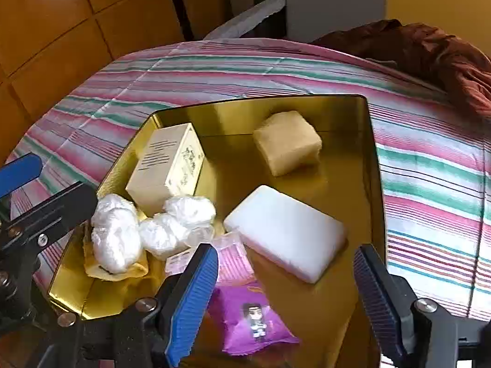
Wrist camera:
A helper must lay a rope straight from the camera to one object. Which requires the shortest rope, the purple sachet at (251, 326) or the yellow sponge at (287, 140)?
The purple sachet.
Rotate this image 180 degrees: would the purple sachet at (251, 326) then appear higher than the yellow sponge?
Yes.
